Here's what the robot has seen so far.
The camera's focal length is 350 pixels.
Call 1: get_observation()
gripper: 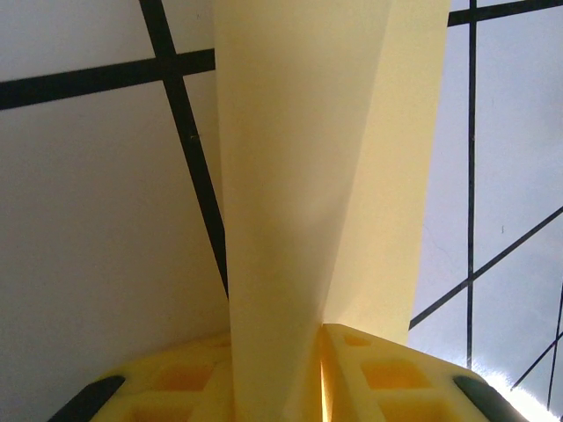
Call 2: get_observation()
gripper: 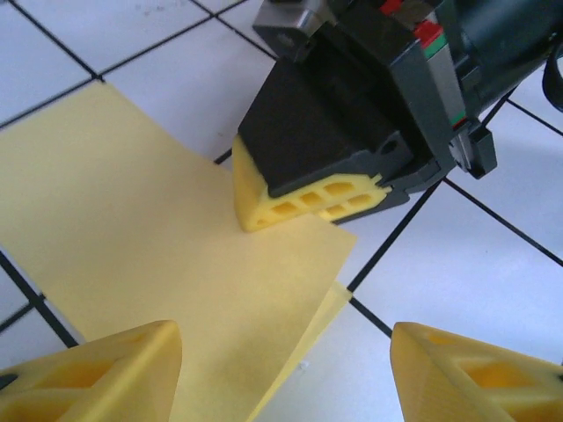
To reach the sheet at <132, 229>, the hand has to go left.
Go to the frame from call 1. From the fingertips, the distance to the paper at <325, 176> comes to five centimetres.
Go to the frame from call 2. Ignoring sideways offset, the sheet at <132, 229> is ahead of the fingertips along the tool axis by eight centimetres.
